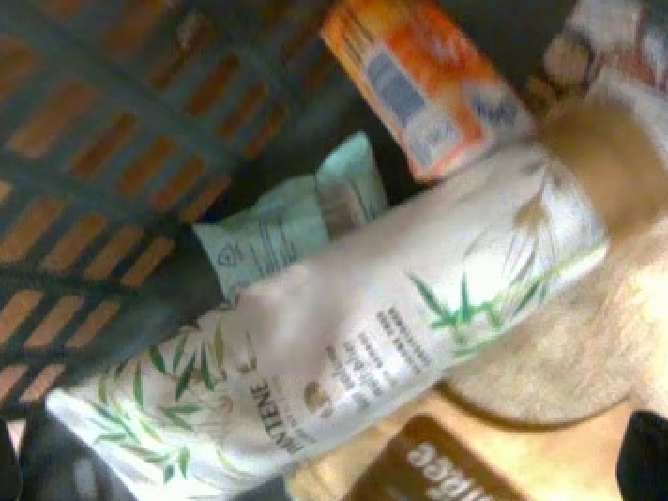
<question>Which vertical direction in the image should the gripper move in to avoid contact with the barcode label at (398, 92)?</question>
<answer>down</answer>
<question>From the gripper's point of view, is the pale blue-green packet more than 1 cm off center from its aim line?</question>
<answer>yes</answer>
<question>For avoiding the barcode label, which lateral direction is correct for the gripper?</question>
<answer>left</answer>
